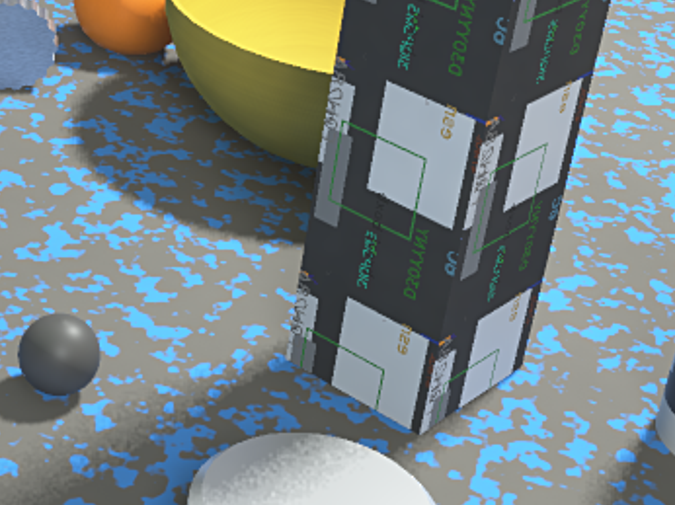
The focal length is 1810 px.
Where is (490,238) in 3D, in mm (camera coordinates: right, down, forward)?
(57, -5, 680)

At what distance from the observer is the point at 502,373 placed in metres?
0.74

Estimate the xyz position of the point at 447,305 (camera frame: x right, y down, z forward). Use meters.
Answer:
(0.040, 0.019, 0.674)

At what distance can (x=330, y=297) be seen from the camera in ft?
2.32

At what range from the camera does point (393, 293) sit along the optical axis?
68.8cm

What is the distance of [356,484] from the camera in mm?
612

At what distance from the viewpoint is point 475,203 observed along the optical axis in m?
0.66

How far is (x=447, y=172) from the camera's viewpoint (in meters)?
0.65

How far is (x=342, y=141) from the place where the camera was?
2.229 ft

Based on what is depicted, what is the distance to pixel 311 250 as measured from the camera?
2.319ft

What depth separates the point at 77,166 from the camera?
851 mm
